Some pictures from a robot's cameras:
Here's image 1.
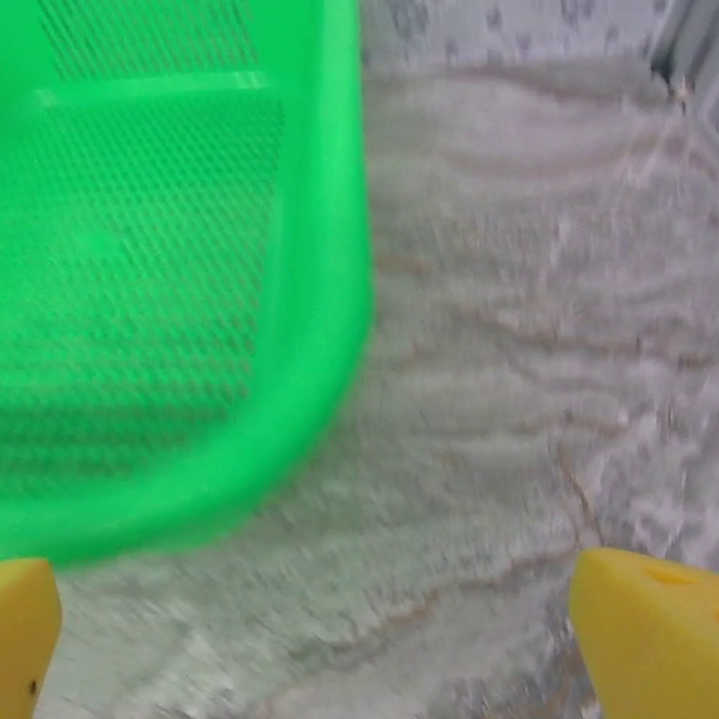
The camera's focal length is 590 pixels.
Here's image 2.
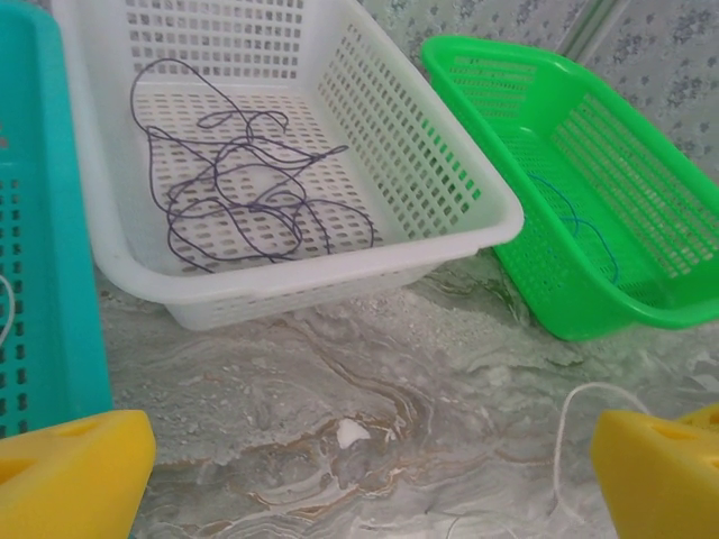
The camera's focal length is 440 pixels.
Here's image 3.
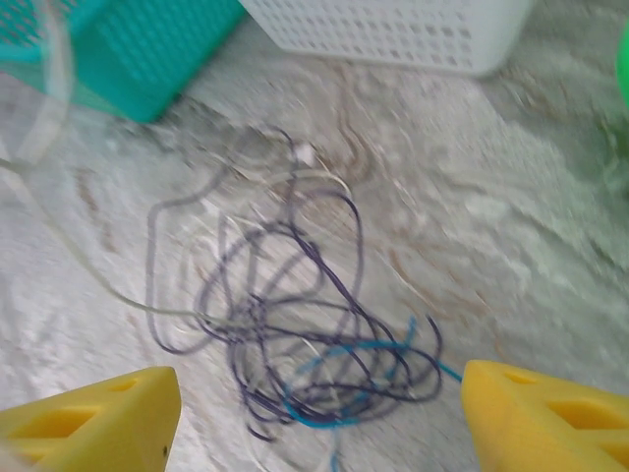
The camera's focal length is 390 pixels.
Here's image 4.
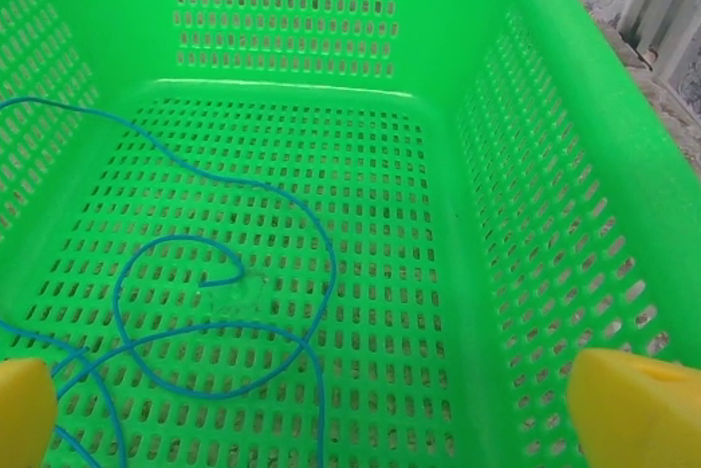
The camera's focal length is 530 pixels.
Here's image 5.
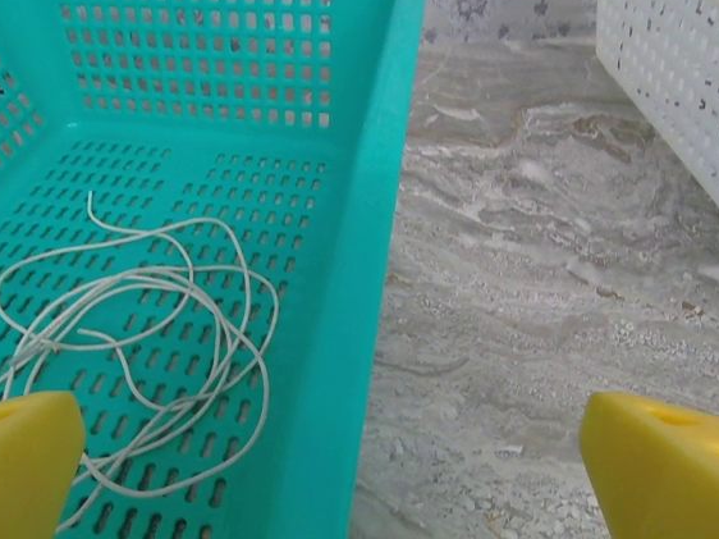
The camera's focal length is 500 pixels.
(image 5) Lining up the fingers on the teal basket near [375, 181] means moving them 0.01 meters to the right and 0.02 meters up.
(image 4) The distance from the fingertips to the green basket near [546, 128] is 0.15 meters.
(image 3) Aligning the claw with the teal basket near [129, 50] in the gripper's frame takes 0.14 meters to the left and 0.08 meters up.
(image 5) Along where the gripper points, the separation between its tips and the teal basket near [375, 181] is 0.07 meters.
